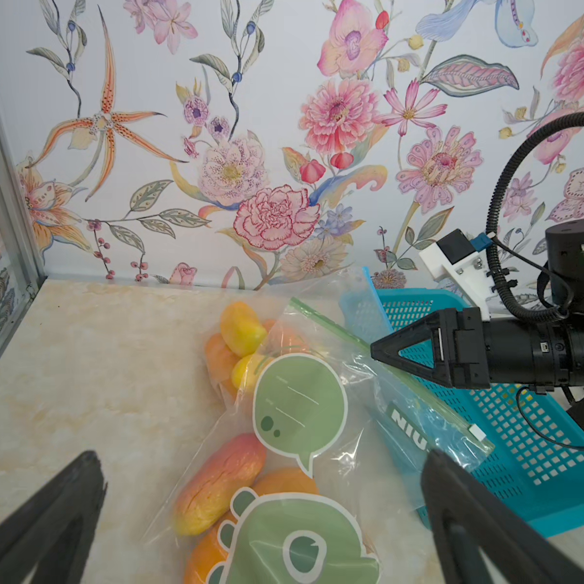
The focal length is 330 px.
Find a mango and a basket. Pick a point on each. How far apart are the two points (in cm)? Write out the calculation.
Mango: at (244, 333), depth ≈ 43.3 cm
Basket: at (561, 487), depth ≈ 43.5 cm
Difference in the image plane ≈ 46.5 cm
Depth difference = 43.5 - 43.3 = 0.2 cm
Distance = sqrt(difference in the image plane^2 + depth difference^2) = sqrt(46.5^2 + 0.2^2) = 46.5 cm
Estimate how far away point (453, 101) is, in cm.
52.2
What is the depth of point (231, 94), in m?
0.477
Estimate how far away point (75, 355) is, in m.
0.497
